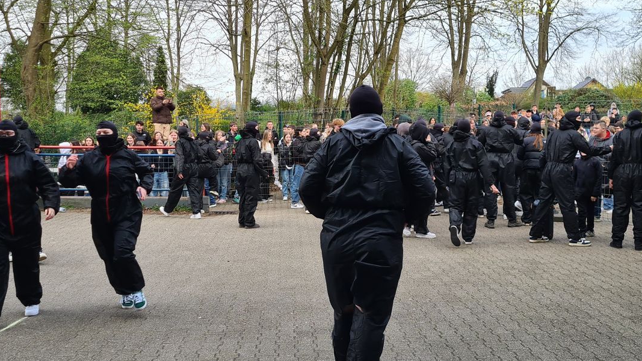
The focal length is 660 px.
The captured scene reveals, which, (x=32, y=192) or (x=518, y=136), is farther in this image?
(x=518, y=136)

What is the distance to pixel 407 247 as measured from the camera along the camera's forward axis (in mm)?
10692

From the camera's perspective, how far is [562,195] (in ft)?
35.2

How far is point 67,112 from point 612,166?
2634 centimetres

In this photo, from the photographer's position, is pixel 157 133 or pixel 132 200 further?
pixel 157 133

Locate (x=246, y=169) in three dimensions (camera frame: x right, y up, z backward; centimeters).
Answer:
(-144, 22, -1266)

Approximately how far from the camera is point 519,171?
1272 centimetres

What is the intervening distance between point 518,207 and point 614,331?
9.70m

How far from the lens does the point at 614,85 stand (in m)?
47.4

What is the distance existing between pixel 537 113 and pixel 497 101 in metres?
21.8

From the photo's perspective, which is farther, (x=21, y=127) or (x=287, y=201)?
(x=287, y=201)

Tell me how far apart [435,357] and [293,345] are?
118 cm

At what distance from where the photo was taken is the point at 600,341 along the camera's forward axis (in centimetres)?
568

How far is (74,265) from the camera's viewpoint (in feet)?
30.1

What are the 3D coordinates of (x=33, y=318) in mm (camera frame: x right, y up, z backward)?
(-2828, -1357, -6448)

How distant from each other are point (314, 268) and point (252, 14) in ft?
60.4

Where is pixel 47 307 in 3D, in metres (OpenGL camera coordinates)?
(-2.86, -1.33, -6.86)

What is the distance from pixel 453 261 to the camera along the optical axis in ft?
30.8

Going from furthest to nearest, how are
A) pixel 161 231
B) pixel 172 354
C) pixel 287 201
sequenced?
pixel 287 201, pixel 161 231, pixel 172 354

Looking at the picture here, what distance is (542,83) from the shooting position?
1361 inches

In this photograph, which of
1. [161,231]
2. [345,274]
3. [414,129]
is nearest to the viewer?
[345,274]

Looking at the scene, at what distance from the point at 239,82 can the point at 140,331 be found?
25826 mm

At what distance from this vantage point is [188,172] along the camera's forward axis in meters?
13.8
